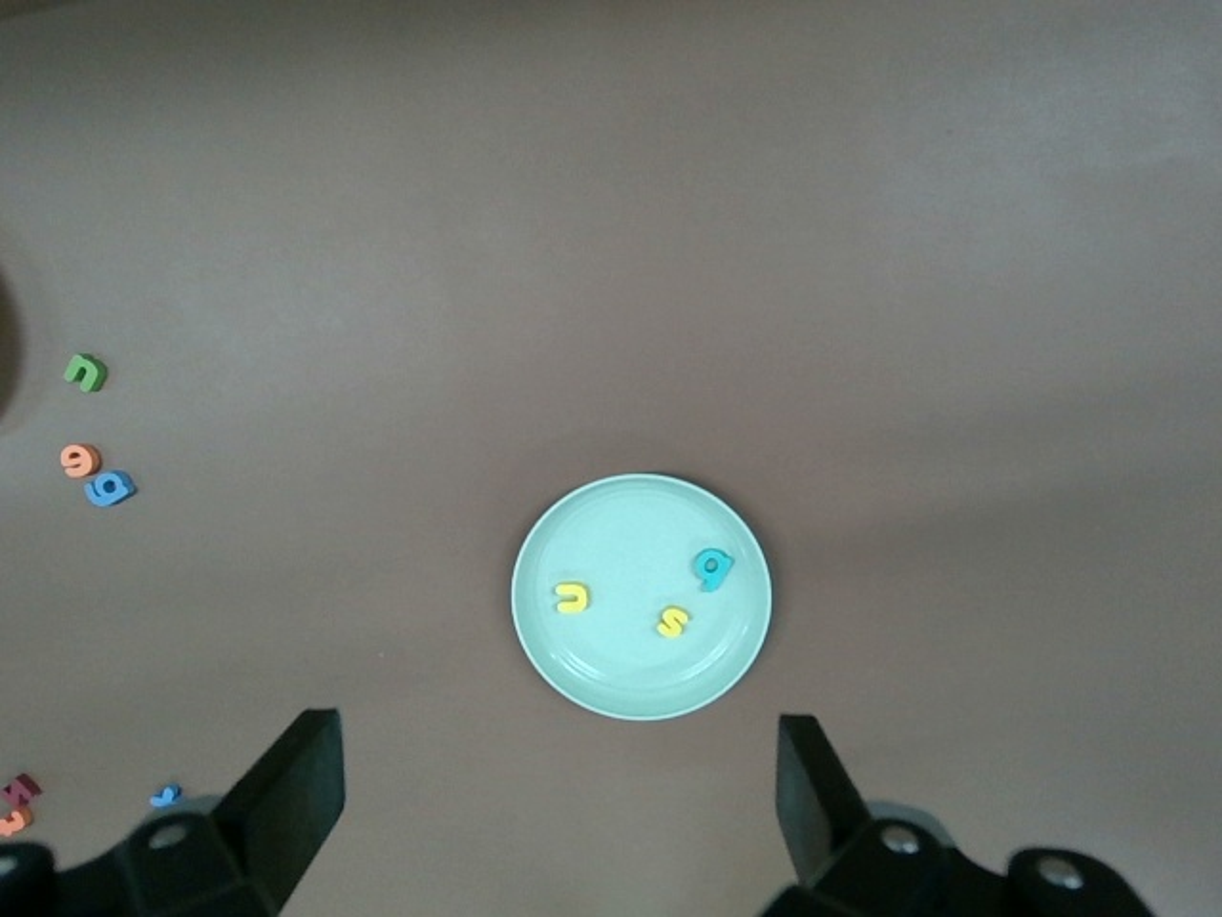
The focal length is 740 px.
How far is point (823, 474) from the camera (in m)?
0.56
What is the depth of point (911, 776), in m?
0.60
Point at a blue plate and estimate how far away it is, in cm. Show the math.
Pixel: (669, 625)
Opposite edges: (512, 597), (770, 597)
Apparent size = 770 − 512 = 258 px
Actual size ≈ 19.7 cm
Distance from the camera = focal length × actual size ÷ apparent size = 740 × 19.7 ÷ 258 = 56.5 cm
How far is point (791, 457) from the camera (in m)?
0.56
